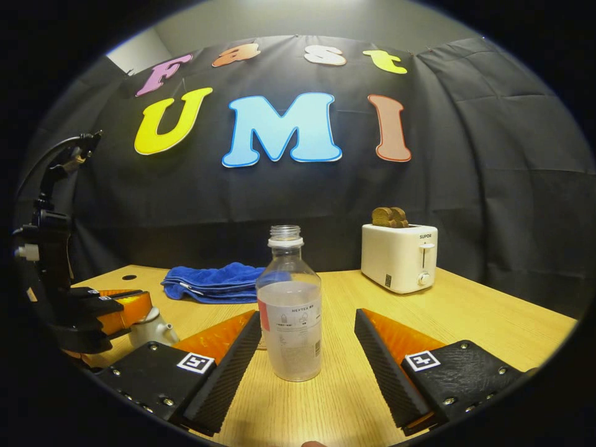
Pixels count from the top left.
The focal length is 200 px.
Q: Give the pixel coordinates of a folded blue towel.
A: (210,282)
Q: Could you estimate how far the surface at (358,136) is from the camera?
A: 54 cm
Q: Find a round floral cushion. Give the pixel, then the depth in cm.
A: No round floral cushion in view, so I can't say.
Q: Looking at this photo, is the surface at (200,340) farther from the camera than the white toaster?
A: No
